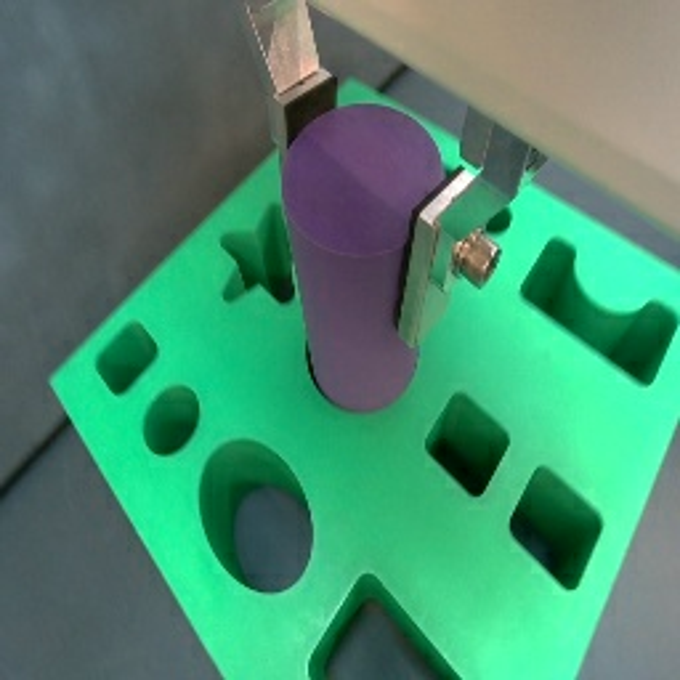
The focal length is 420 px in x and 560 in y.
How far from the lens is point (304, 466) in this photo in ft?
0.561

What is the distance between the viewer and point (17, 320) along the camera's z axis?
22.2 cm

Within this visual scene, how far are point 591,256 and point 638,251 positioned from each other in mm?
23

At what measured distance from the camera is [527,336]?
18.6cm

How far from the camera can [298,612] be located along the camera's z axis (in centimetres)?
14.9

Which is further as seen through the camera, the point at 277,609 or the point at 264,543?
the point at 264,543

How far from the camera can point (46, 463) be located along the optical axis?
23.7 centimetres

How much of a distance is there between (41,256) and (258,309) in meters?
0.128

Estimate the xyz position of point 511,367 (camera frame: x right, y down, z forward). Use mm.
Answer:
(78, 8, 180)

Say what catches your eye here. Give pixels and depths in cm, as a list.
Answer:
- green block (609, 428): 16.5 cm
- arch (606, 306): 18.9 cm

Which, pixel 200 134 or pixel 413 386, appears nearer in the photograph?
pixel 413 386

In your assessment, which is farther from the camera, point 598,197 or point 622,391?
point 598,197

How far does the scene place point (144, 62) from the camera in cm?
24.5

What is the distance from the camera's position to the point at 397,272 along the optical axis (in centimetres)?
11.7

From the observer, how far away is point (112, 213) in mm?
244

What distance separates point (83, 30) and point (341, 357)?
0.211 m

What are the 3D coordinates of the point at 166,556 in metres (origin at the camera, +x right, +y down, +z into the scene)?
(-0.065, 0.062, 0.161)

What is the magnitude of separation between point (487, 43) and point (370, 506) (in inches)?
5.10
